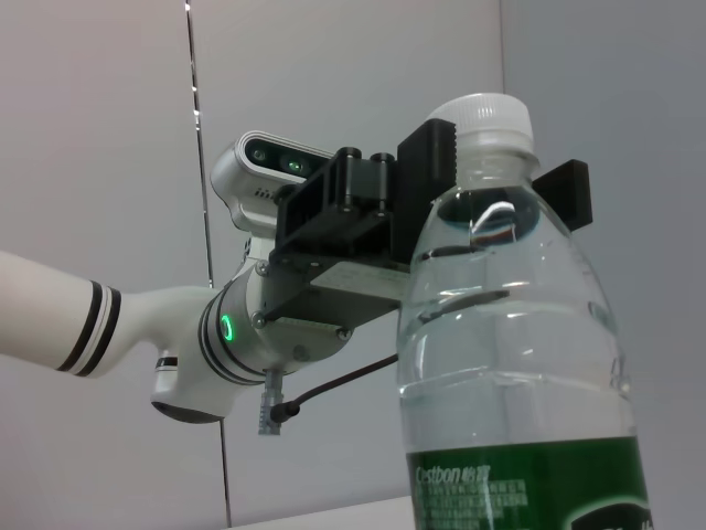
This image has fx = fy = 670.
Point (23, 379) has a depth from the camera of 69 cm.
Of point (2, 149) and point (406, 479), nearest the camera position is point (2, 149).
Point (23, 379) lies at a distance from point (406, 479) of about 45 cm.
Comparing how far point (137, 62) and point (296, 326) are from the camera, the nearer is point (296, 326).
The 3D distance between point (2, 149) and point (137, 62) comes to 16 cm.
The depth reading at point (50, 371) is 70 cm.
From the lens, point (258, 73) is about 75 cm away.
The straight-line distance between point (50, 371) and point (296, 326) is 49 cm.
